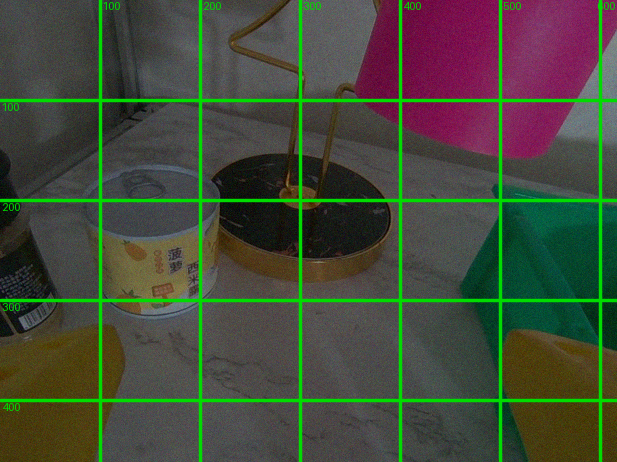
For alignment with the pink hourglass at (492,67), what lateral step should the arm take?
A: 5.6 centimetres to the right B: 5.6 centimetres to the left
A

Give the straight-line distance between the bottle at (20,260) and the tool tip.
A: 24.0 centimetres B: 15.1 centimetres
B

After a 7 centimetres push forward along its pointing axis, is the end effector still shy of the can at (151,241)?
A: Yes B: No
A

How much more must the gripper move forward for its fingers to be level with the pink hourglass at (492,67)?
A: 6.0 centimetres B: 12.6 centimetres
A

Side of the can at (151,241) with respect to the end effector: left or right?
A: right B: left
B

